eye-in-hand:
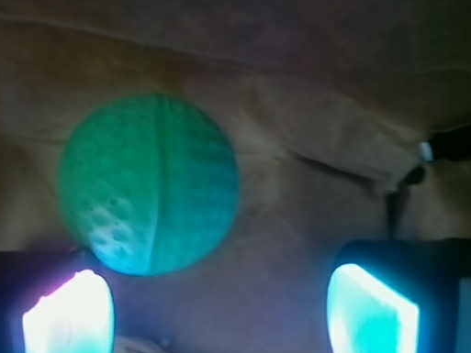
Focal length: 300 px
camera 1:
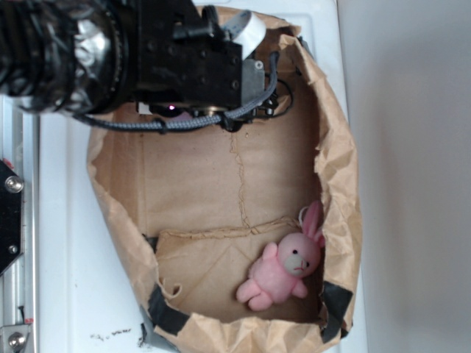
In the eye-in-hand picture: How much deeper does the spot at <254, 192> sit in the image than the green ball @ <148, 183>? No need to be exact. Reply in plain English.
That's about 1in.
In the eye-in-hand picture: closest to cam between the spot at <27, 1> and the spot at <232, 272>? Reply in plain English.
The closer one is the spot at <27, 1>.
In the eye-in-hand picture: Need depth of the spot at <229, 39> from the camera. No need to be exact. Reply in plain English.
Estimated at 3in.
